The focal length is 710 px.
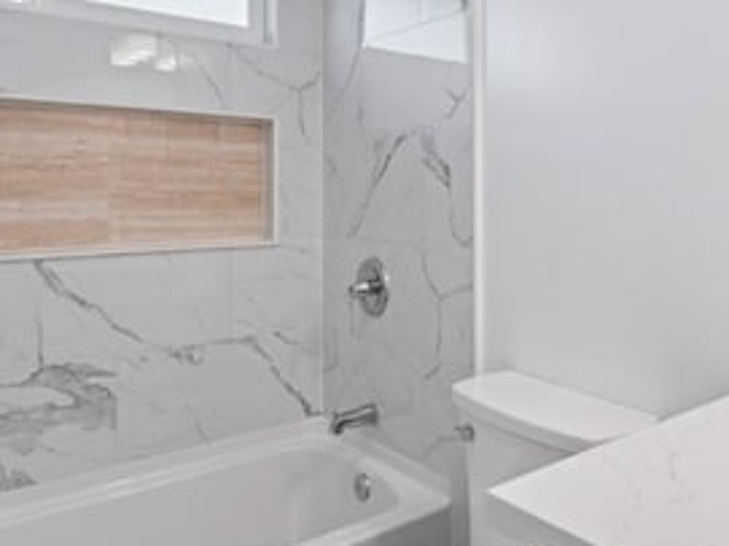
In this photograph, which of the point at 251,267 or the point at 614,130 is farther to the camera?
the point at 251,267

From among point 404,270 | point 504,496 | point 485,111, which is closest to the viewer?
point 504,496

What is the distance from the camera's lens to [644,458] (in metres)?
0.86

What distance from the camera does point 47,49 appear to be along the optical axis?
7.02ft

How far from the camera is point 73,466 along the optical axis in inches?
90.3

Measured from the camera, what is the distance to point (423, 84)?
1.99 m

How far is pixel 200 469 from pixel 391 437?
0.56 meters

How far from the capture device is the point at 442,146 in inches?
75.4

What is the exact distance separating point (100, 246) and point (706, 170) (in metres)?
1.74

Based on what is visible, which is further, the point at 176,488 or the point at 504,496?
the point at 176,488

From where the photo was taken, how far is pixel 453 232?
189cm

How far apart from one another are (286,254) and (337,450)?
25.6 inches

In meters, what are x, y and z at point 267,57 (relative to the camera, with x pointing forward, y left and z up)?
(2.41, 0.29, 0.70)

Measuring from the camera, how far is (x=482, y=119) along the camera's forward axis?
1770mm

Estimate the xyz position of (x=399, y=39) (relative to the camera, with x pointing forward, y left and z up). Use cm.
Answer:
(207, -11, 69)

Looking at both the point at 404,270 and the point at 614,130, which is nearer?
the point at 614,130

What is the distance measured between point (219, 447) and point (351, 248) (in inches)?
28.0

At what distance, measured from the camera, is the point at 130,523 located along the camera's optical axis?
227 cm

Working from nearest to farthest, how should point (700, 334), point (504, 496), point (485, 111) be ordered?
point (504, 496), point (700, 334), point (485, 111)

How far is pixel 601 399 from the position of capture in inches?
57.3

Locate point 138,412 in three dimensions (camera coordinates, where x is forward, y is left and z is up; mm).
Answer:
(2347, 593, -379)

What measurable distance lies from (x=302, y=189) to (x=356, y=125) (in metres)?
0.33

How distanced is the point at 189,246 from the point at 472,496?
123cm
